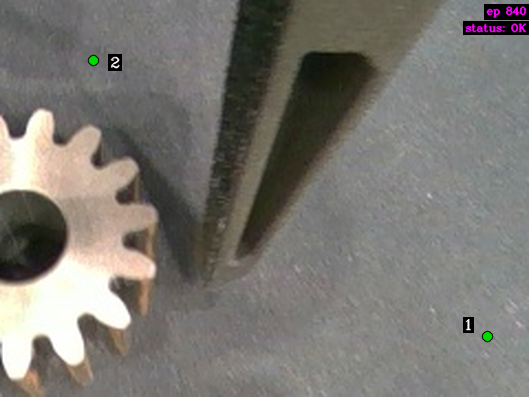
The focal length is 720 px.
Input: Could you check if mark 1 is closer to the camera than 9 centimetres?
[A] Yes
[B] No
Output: B
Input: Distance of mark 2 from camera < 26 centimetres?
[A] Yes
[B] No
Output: A
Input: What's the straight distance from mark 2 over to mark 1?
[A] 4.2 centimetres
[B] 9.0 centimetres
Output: B
